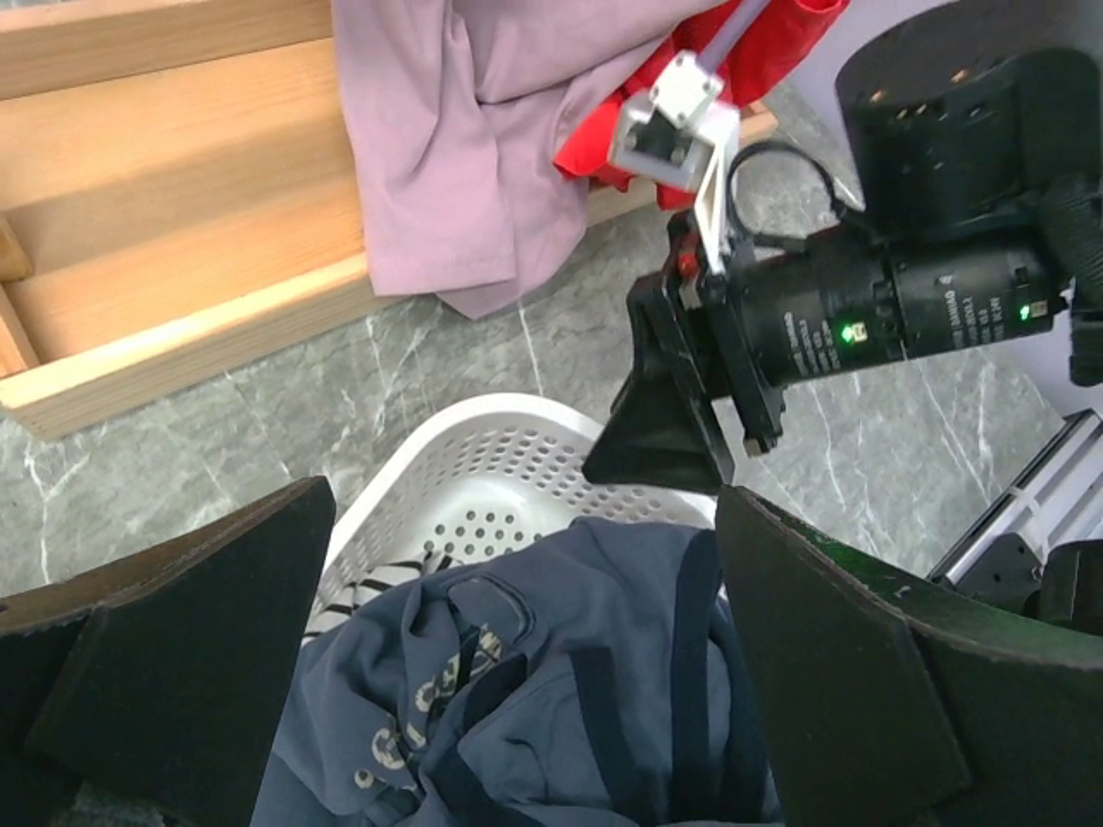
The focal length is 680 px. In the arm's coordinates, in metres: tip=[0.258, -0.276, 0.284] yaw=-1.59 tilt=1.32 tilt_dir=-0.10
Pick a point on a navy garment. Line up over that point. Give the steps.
Navy garment: at (569, 671)
Spot straight below the gripper: (415, 606)
Gap right in the picture ≈ 0.058 m
Gap up in the picture ≈ -0.027 m
Picture right, in the arm's axes = (cos(yaw), sin(yaw)) = (cos(-1.59), sin(-1.59)) = (-0.019, -1.000)
Picture up, in the arm's axes = (-sin(yaw), cos(yaw)) = (1.000, -0.019)
Move = gap right · picture right + gap up · picture up = 0.058 · (-0.019, -1.000) + (-0.027) · (1.000, -0.019) = (-0.028, -0.057) m
Goal = tip + move = (0.258, -0.276) + (-0.028, -0.057) = (0.230, -0.333) m
Distance to move = √((-0.028)² + (-0.057)²) = 0.064 m
Already lined up (within 0.02 m)? 0.064 ≥ 0.02, so no
